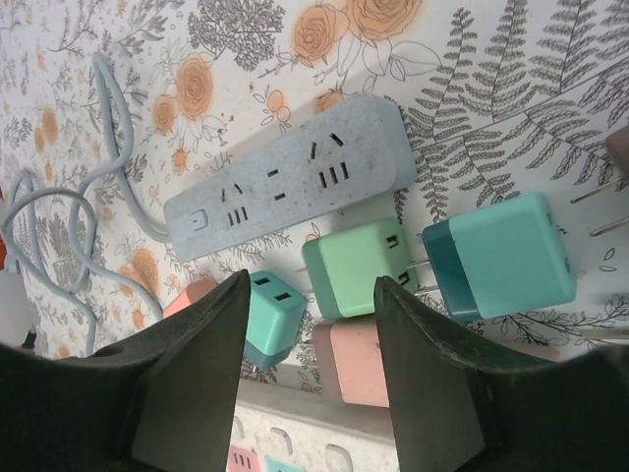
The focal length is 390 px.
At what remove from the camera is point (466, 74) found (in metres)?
0.161

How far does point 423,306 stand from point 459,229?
1.97 inches

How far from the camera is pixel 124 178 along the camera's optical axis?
1.118 feet

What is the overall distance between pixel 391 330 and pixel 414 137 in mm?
100

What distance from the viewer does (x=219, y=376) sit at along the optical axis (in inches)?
4.03

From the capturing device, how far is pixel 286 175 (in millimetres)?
193

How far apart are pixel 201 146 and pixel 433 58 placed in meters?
0.169

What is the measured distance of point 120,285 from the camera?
0.383m

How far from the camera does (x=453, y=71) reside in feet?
0.537

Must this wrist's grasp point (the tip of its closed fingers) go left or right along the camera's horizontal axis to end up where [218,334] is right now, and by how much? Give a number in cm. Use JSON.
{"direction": "left", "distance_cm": 2.4}

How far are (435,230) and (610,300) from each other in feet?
0.226

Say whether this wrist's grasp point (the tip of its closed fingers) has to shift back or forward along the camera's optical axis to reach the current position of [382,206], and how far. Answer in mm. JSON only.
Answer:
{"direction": "forward", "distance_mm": 45}

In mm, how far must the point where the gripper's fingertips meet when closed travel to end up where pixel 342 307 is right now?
42

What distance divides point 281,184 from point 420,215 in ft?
0.229

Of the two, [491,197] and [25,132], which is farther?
[25,132]

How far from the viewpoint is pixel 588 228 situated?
144 mm

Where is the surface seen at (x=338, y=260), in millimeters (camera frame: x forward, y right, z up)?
(184, 10, -12)

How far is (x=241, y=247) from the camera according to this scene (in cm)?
26.4

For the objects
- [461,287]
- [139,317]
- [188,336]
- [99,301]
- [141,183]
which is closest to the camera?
[188,336]

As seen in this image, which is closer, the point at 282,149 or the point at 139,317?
the point at 282,149

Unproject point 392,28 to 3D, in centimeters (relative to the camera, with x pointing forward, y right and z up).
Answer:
(17.6, 3.5, 9.5)

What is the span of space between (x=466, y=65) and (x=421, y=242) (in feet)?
0.261

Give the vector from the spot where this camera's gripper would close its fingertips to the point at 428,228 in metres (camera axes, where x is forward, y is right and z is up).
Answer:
(0.008, 0.047, 0.021)

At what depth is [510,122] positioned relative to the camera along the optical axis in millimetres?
154

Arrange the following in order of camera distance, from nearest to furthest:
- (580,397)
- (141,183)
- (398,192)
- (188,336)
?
(580,397)
(188,336)
(398,192)
(141,183)

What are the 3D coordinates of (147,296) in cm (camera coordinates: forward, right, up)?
(34.1, -14.9, -5.5)

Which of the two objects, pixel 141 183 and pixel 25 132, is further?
pixel 25 132
